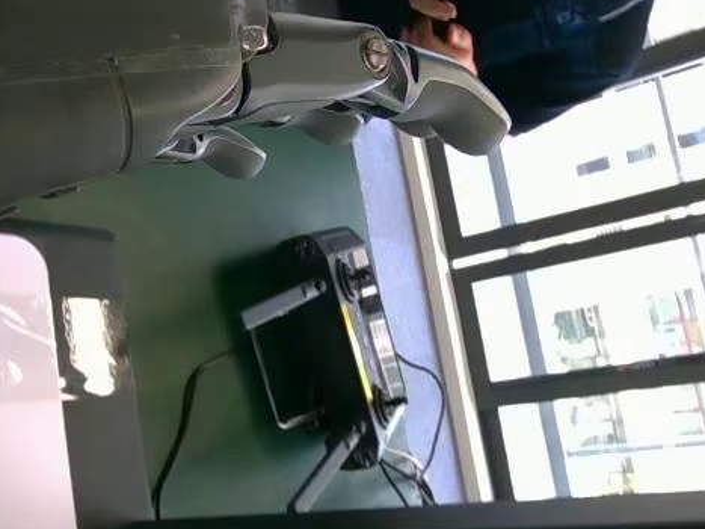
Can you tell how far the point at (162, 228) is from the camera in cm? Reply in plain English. Looking through the camera, the point at (162, 228) is about 44 centimeters away.
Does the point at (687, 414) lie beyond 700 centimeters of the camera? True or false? False.
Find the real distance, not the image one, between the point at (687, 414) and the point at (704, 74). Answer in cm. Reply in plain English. In the real scene, the point at (687, 414) and the point at (704, 74) are separated by 161 centimeters, point to point.
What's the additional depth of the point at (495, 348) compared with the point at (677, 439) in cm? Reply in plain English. The front-to-back separation from the point at (677, 439) back to the point at (495, 348) is 49 centimeters.
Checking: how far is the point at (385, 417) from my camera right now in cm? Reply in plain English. The depth of the point at (385, 417) is 52 centimeters.
